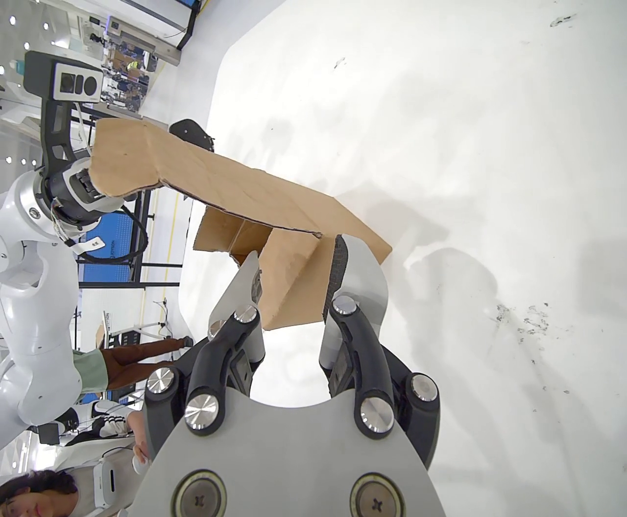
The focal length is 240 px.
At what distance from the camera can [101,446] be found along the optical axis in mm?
819

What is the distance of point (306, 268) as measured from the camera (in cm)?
12.3

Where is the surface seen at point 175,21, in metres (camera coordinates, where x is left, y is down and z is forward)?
(1.601, -3.041, 2.898)

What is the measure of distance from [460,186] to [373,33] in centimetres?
17.1

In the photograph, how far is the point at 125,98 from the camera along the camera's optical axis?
366.7 centimetres

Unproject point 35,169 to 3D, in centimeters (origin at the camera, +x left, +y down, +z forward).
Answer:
(26.5, -8.3, 22.4)

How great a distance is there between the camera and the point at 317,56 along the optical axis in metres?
0.257

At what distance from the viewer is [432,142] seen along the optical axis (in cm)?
15.7

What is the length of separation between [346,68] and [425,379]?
0.878 ft

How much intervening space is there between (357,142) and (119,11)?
4.487 meters

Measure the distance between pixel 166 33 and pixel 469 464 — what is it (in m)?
4.672

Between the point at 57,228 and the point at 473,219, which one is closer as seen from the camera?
the point at 473,219

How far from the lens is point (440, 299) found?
14.8cm

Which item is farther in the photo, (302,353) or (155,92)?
(155,92)

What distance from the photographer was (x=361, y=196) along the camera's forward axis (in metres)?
0.201

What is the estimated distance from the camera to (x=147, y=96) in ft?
12.677

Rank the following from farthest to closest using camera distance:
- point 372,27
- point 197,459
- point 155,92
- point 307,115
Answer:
point 155,92, point 307,115, point 372,27, point 197,459
